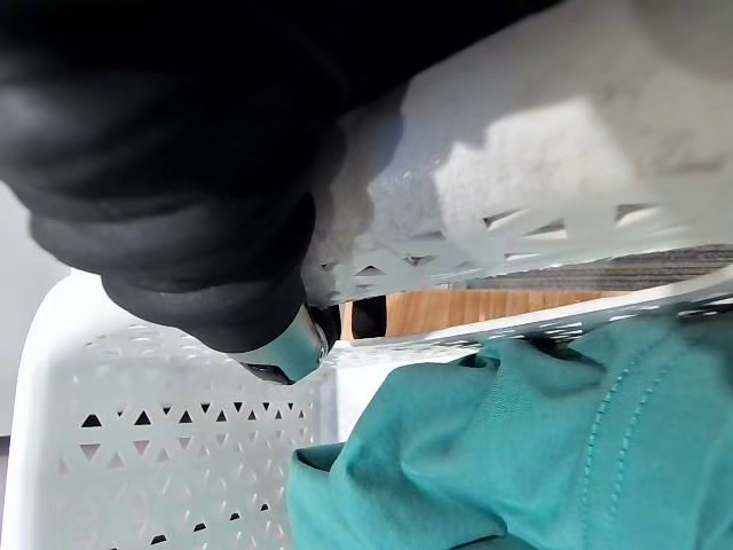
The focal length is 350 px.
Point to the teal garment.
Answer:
[551, 434]

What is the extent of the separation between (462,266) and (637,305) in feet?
0.209

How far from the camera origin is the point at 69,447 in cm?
14.4

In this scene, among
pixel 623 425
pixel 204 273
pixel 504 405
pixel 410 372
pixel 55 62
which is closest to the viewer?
pixel 55 62

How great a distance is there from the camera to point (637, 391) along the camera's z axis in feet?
0.337

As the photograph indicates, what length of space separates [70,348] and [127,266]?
10.3 cm

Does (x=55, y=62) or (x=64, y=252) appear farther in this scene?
(x=64, y=252)

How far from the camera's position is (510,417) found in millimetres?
123

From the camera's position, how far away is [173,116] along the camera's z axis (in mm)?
46

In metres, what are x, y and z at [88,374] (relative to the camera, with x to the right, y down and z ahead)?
(-0.115, 0.036, 0.147)

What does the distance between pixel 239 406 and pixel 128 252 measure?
17.7 centimetres

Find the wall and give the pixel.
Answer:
(149, 446)

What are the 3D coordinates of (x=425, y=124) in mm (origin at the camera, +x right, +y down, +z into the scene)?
(13, -31, 65)

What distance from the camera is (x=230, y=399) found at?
0.686ft

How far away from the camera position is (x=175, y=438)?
181 millimetres

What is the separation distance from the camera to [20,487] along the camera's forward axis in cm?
13.4

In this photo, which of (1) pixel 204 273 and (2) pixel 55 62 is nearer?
(2) pixel 55 62

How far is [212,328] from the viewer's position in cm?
7.4

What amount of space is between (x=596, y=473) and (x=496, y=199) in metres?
0.092
